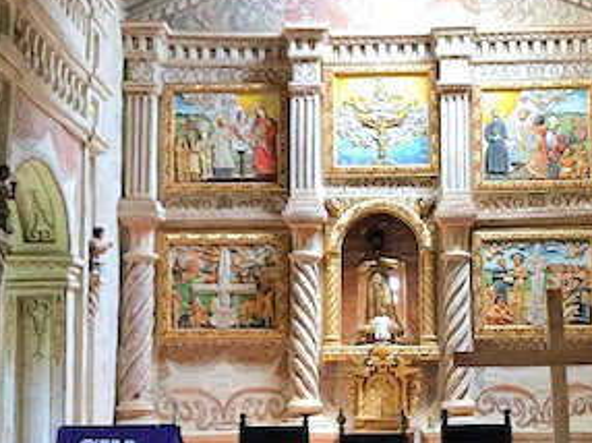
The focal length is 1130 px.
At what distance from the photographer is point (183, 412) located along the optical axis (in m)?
12.8

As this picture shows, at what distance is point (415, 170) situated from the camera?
1307 centimetres

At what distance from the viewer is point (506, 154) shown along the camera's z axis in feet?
42.7

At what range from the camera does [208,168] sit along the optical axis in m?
13.3

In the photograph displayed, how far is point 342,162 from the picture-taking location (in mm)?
13193

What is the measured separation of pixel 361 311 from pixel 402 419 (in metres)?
1.63

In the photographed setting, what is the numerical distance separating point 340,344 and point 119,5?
4.69 metres

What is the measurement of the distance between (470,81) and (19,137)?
5.44 metres

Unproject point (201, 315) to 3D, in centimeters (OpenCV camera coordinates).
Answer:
(-107, 108, 1292)

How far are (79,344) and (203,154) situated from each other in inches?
119

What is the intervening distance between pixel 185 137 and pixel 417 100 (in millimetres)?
2746

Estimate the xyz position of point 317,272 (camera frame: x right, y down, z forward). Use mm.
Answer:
(249, 576, 12782)

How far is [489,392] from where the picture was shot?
1252 cm

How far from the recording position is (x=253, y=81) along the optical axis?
1349 centimetres

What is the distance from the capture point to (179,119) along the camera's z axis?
44.2 ft

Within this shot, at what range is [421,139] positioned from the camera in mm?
13182

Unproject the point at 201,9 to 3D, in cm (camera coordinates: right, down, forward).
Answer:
(-111, -251, 1378)

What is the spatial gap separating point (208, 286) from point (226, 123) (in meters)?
1.96
